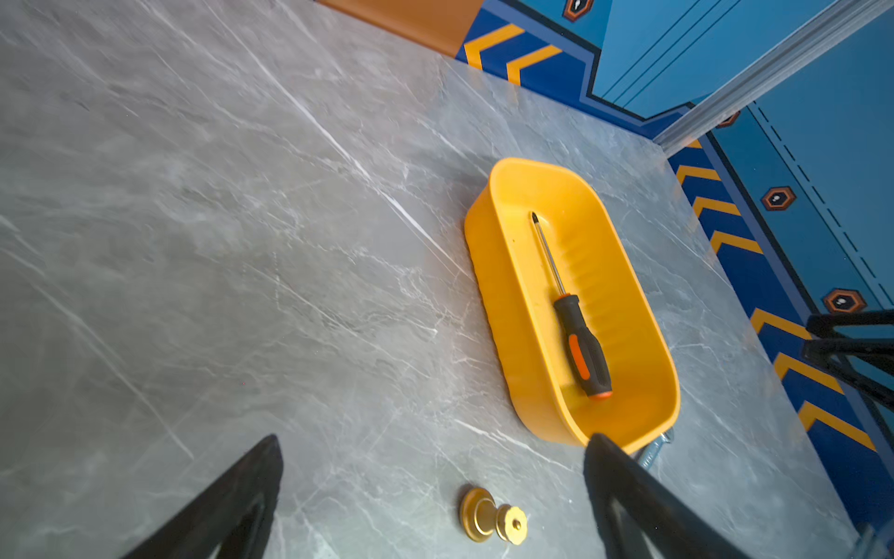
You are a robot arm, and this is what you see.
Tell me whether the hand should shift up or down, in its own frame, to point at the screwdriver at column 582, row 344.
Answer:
Down
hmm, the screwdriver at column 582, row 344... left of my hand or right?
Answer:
Right
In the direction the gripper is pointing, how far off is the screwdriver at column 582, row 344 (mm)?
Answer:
183 millimeters
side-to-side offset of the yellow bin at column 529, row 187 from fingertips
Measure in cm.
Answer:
Right: 10.2 centimeters
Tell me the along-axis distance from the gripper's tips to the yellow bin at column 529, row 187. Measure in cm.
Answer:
27.8 centimeters
